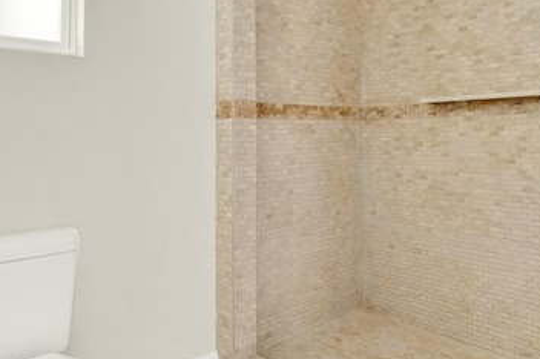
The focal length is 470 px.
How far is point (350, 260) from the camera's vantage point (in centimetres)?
329

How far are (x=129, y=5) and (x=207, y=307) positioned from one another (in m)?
1.52

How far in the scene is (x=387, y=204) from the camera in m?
3.14

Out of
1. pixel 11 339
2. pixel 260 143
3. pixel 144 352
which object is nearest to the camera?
pixel 11 339

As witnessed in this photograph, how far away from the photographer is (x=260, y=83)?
2.69 m

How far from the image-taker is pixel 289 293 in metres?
2.95

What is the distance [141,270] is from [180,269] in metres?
0.20

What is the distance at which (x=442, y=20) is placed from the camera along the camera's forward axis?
272 cm

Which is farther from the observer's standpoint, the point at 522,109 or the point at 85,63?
the point at 522,109

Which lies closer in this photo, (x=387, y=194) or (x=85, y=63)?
(x=85, y=63)

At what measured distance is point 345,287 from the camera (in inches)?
129

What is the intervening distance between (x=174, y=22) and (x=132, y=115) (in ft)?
1.65

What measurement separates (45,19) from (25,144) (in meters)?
0.54

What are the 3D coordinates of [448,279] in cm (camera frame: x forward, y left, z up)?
(284, -106, -58)

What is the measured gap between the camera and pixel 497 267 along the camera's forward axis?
2.60 meters

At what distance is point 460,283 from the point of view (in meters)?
2.79

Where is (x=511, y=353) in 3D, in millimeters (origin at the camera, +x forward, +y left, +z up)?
(2593, -1295, -917)

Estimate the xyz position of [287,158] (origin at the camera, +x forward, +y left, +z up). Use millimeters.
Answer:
(2852, -112, 133)

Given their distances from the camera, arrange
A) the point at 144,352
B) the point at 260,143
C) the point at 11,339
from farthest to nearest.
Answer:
the point at 260,143 → the point at 144,352 → the point at 11,339

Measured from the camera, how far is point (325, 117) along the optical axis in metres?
3.03

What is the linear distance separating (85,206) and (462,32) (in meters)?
2.20

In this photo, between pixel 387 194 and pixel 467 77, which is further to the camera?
pixel 387 194

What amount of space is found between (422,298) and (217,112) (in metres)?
1.72
